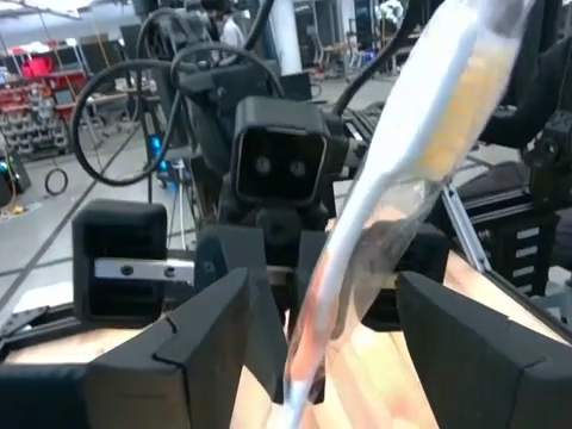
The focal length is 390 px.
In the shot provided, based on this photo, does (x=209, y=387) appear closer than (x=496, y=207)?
Yes

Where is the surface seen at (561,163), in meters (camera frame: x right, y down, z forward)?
(0.449, -0.083, 0.619)

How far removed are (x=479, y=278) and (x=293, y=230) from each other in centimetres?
48.2

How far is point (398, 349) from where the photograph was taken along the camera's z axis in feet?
1.786

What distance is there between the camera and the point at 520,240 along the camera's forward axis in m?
0.684

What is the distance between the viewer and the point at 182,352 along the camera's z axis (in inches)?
2.44

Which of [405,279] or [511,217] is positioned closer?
[405,279]

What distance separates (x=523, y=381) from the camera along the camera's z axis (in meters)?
0.057

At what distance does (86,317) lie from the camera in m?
0.192

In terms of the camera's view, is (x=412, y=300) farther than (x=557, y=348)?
Yes

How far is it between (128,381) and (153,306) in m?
0.185

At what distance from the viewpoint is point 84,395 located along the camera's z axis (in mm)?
35

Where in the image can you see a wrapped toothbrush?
[405,179]

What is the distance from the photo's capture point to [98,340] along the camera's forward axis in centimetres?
61.0

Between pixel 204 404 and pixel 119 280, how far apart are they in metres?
0.156

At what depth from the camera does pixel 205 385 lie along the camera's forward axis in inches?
2.72

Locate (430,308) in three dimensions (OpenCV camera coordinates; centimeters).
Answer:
(3.2, 2.1, 8.4)
